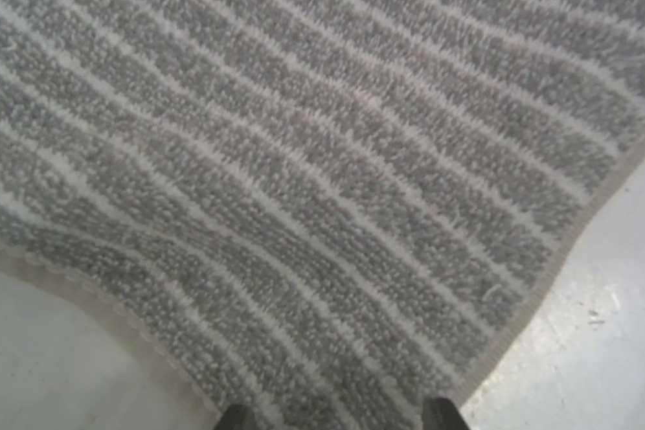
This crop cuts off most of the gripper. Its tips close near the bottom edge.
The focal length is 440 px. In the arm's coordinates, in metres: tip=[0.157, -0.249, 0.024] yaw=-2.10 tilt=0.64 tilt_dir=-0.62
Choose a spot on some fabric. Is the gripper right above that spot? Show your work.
Fabric: pixel (270, 50)
Where the gripper would land: (308, 396)
Error right in the picture ~ -0.011 m
Error up in the picture ~ 0.082 m
Picture right, in the arm's axes = (cos(yaw), sin(yaw)) = (cos(-2.10), sin(-2.10)) = (-0.505, -0.863)
Picture up, in the arm's axes = (-sin(yaw), cos(yaw)) = (0.863, -0.505)
Move = error right * picture right + error up * picture up = -0.011 * (-0.505, -0.863) + 0.082 * (0.863, -0.505) = (0.076, -0.032) m
Target = tip + move = (0.157, -0.249) + (0.076, -0.032) = (0.233, -0.281) m
Distance to move = sqrt(0.076**2 + (-0.032)**2) = 0.082 m
Lined up (within 0.02 m)? 0.082 >= 0.02, so no
